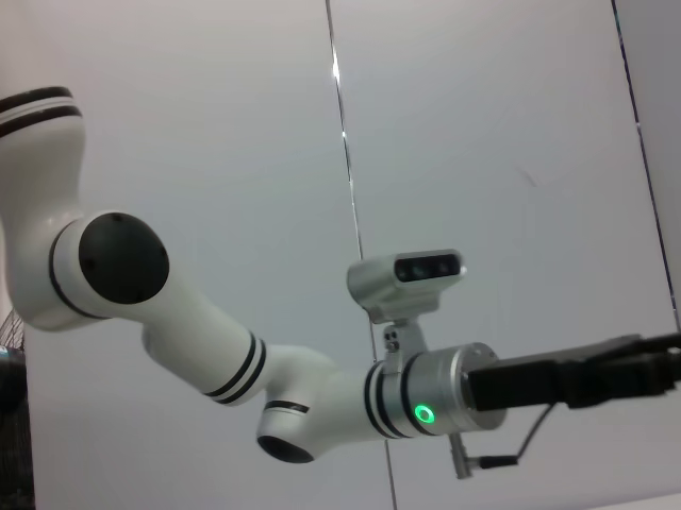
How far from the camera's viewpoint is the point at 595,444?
845mm

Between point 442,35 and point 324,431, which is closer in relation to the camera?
point 324,431

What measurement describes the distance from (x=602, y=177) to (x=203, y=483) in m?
0.654

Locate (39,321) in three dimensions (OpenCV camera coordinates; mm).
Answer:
(-210, 44, 445)

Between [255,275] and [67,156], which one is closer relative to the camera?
[67,156]

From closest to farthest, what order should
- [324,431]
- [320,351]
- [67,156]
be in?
[67,156], [324,431], [320,351]

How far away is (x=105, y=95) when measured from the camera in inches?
31.91

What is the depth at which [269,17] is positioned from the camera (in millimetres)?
857

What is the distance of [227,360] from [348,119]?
0.455m

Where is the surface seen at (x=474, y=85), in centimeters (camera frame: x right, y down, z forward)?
(17.3, -23.5, 88.5)

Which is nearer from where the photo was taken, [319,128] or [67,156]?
[67,156]

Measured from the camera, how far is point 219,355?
0.489 meters

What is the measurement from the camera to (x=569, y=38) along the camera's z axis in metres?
0.916

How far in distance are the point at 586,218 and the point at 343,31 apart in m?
0.416

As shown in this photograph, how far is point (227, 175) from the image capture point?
82.0 centimetres

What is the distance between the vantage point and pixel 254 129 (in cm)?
83.3

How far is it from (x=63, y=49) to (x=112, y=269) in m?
0.508

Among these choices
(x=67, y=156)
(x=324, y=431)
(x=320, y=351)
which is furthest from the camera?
(x=320, y=351)

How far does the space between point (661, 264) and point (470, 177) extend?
11.30 inches

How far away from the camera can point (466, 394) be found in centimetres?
45.2

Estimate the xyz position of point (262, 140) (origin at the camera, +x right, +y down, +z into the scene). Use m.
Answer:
(-0.110, -0.150, 0.833)

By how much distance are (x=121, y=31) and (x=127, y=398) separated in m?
0.459

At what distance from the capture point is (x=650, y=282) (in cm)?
88.1
